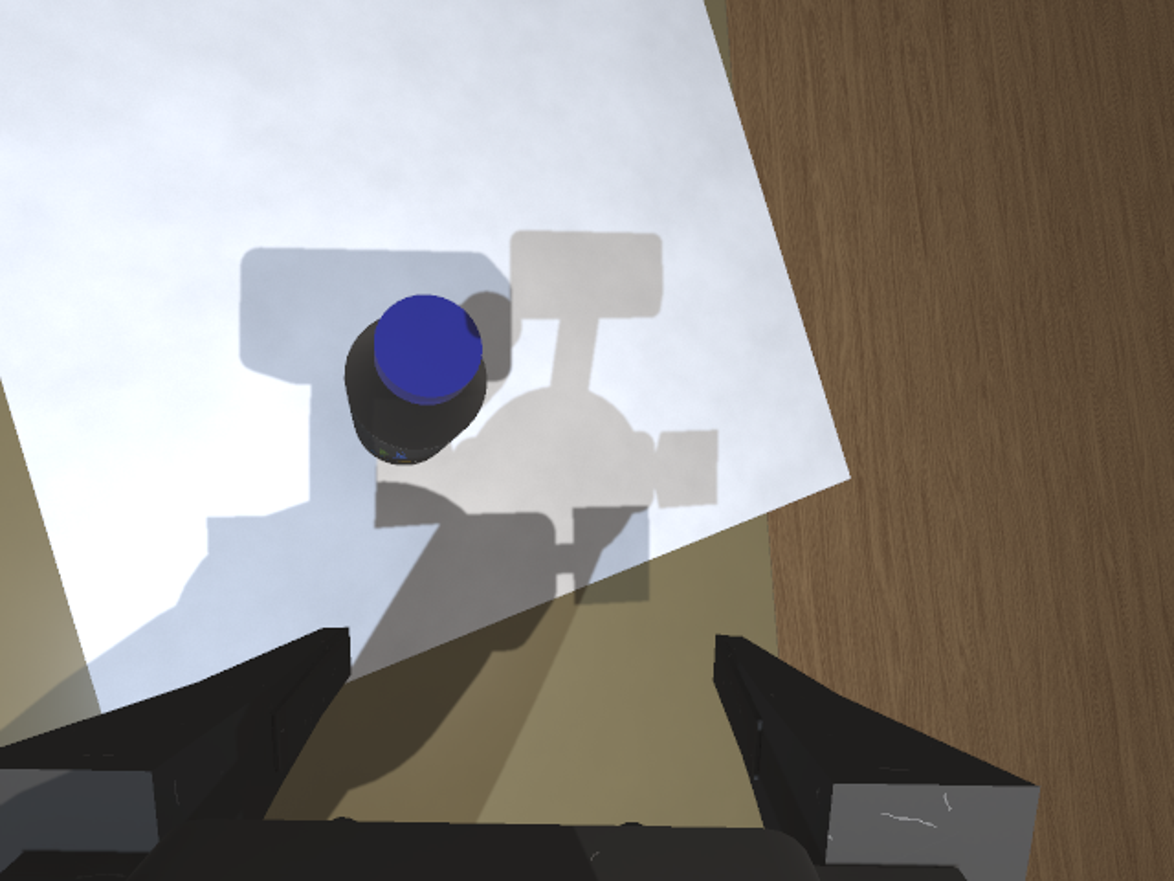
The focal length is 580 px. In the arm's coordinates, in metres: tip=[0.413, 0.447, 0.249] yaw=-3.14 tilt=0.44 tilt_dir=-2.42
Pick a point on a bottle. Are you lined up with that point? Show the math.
Bottle: pixel (419, 371)
Going straight down, the gripper lands at: (444, 573)
Gap right in the image ≈ -0.027 m
Gap up in the image ≈ 0.070 m
Image right, in the arm's axes = (cos(yaw), sin(yaw)) = (cos(-3.14), sin(-3.14)) = (-1.000, -0.002)
Image up, in the arm's axes = (-sin(yaw), cos(yaw)) = (0.002, -1.000)
Move = gap right × image right + gap up × image up = -0.027 × (-1.000, -0.002) + 0.070 × (0.002, -1.000) = (0.027, -0.070) m
Target = tip + move = (0.413, 0.447) + (0.027, -0.070) = (0.440, 0.377) m
Distance to move = √(0.027² + (-0.070)²) = 0.075 m
Lined up (within 0.02 m)? 0.075 ≥ 0.02, so no
